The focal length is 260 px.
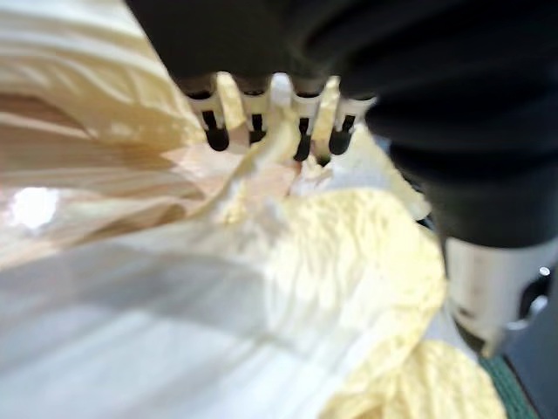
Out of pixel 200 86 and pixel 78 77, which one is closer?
pixel 200 86

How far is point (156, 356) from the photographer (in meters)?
0.157

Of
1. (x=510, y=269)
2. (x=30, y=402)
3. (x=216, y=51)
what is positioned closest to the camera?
(x=216, y=51)

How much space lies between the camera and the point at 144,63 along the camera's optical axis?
0.166 metres

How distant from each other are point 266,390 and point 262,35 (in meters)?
0.185

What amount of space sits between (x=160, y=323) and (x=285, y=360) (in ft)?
0.280

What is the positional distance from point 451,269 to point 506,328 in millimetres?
39

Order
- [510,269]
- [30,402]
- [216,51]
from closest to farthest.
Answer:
[216,51] → [510,269] → [30,402]

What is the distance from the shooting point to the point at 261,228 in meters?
0.211

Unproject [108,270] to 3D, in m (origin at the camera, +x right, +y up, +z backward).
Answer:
(-0.113, -0.034, -0.166)

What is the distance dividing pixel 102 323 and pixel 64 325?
0.76 inches

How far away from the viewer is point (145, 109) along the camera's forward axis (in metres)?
0.188

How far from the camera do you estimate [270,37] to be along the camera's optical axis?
70 mm

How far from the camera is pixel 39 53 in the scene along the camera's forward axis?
148 mm

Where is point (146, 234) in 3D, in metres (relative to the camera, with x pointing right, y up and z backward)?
(-0.098, -0.012, -0.182)

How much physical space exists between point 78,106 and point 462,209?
0.228m

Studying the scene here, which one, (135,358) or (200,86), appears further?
(135,358)

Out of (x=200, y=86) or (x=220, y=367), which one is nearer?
(x=200, y=86)

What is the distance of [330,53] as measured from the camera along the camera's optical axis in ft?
0.193

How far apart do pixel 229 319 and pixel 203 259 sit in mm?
45

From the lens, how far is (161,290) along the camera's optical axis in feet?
0.562

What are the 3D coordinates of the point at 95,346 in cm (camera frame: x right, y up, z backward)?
(-11.1, -7.5, -15.1)

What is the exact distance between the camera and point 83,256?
0.166 m
